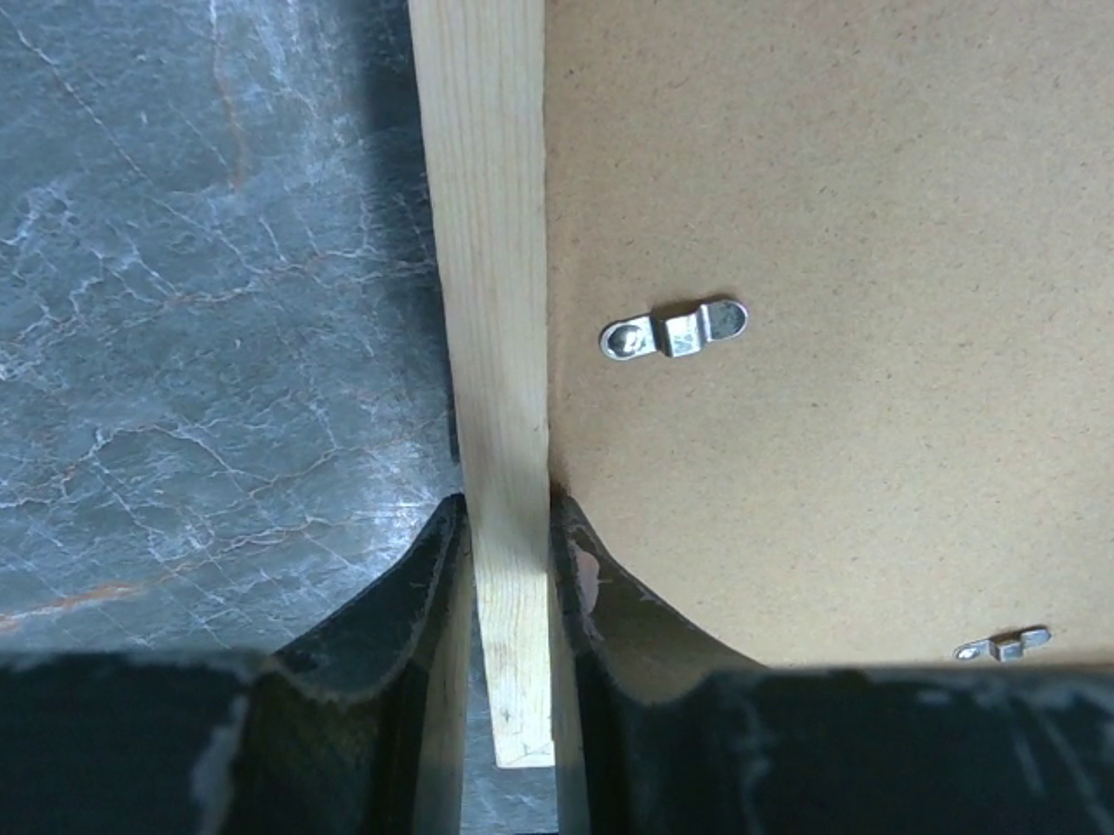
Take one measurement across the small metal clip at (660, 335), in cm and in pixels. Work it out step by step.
Real size ≈ 2.5 cm
Opposite edges: (601, 348), (747, 318)
Apparent size = √((747 − 601)² + (348 − 318)²) = 149 px
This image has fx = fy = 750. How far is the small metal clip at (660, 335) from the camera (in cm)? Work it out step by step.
Depth = focal length × real size / apparent size = 750 × 2.5 / 149 = 12.6 cm
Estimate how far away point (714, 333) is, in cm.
13.0
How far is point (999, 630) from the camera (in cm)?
19.1
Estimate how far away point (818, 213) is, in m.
0.116
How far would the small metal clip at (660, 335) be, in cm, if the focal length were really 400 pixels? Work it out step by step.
Depth = focal length × real size / apparent size = 400 × 2.5 / 149 = 6.7 cm
